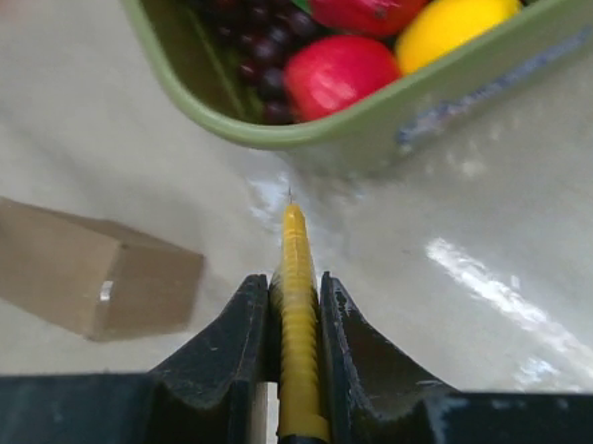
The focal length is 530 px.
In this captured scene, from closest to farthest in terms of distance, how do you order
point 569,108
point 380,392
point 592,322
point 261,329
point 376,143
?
point 380,392, point 261,329, point 376,143, point 592,322, point 569,108

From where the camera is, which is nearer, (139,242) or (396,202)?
(139,242)

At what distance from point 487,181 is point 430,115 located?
0.10 metres

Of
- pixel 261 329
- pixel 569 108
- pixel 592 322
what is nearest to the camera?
pixel 261 329

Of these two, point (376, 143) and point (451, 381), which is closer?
point (376, 143)

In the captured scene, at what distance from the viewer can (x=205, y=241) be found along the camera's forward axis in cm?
41.8

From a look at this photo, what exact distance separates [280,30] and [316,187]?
0.12m

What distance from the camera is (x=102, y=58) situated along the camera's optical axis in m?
0.47

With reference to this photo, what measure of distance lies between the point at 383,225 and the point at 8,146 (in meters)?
0.35

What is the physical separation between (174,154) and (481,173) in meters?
0.24

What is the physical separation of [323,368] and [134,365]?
348mm

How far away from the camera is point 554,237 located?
1.153ft

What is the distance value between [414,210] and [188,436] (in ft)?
1.14

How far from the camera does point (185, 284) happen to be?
0.39 meters

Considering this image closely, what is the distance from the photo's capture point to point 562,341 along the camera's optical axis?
34.0cm

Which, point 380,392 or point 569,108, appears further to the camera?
point 569,108

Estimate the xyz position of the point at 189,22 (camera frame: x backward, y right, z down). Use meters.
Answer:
(-0.372, -0.076, -0.142)

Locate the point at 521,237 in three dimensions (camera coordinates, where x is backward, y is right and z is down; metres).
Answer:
(-0.357, 0.153, 0.010)

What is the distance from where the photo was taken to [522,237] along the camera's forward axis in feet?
1.17

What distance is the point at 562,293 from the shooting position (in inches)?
13.57

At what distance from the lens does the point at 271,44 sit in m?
0.35

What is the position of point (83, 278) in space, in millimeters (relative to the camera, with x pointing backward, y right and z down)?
(-311, -126, 34)

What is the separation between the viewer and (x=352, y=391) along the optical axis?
7.6 cm
